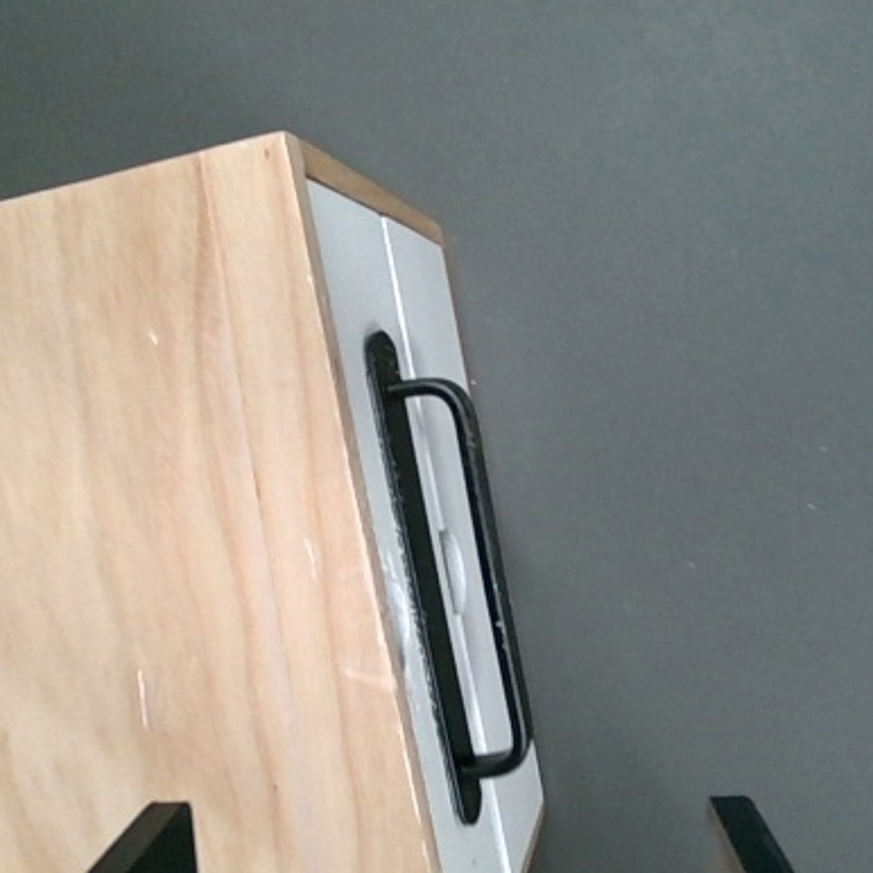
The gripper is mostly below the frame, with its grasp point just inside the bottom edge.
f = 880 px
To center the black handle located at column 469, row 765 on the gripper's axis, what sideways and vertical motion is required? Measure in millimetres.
left: 7, then down: 55
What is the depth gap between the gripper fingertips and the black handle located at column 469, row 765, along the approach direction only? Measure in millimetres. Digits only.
196
